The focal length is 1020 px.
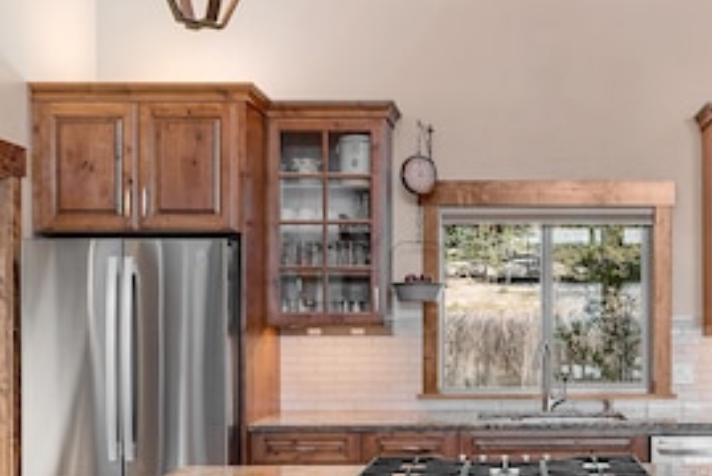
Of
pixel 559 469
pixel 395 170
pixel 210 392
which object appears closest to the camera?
pixel 559 469

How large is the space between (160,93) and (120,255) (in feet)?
2.62

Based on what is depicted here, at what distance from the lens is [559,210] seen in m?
5.60

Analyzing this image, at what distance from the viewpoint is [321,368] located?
5.70 meters

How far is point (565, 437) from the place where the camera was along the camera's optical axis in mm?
4793

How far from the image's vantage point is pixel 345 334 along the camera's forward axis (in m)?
5.68

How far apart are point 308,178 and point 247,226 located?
47 cm

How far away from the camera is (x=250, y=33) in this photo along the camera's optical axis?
19.4 ft

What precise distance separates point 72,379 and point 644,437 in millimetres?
2672

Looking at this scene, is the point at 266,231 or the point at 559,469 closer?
the point at 559,469

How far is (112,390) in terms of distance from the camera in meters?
4.87

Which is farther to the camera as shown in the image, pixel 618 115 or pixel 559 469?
pixel 618 115

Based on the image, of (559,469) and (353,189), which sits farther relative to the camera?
(353,189)

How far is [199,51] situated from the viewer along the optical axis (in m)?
5.95

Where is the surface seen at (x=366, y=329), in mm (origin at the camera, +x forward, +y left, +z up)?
(5504, -64, -490)

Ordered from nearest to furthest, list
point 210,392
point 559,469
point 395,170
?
1. point 559,469
2. point 210,392
3. point 395,170

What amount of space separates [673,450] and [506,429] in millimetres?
817

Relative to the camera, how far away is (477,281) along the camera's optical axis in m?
5.66

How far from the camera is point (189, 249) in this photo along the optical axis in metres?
4.91

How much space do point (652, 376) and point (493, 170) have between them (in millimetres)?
1438

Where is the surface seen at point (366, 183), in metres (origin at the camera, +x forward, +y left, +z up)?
(5.43, -0.07, 0.28)

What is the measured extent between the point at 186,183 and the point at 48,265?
0.72 metres

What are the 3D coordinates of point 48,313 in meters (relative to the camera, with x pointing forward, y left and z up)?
(4.95, 1.37, -0.36)
